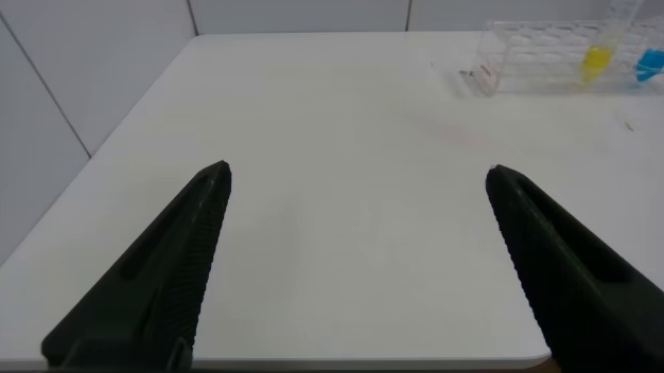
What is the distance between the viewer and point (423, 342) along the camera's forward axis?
0.220 meters

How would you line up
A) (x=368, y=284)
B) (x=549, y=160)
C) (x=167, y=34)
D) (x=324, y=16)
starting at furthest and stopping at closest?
(x=324, y=16) → (x=167, y=34) → (x=549, y=160) → (x=368, y=284)

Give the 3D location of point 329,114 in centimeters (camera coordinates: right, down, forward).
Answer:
(-0.3, -8.7, 41.7)

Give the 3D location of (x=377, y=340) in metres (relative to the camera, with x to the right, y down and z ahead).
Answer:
(0.029, 0.099, 0.221)

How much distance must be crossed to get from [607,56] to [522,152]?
8.03 inches

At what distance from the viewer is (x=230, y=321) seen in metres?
0.229

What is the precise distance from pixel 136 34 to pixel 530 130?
1.647ft

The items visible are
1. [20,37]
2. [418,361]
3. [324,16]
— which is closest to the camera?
[418,361]

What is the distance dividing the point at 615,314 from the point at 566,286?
0.012m

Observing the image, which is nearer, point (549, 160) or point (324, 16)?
point (549, 160)

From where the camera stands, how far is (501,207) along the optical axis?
108 millimetres

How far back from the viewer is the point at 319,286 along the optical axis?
0.249 m

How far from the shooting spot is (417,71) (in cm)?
50.0

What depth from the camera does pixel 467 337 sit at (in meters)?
0.222

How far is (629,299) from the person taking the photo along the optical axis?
0.227 ft

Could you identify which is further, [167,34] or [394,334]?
[167,34]

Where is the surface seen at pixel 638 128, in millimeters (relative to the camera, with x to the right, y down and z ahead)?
(348, -66, 392)

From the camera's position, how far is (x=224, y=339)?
0.725 feet

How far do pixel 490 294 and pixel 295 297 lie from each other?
0.455ft

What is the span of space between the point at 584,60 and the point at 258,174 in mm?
436

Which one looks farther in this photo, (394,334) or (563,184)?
(563,184)

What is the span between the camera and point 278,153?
36.3 centimetres

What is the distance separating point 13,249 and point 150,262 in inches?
11.62
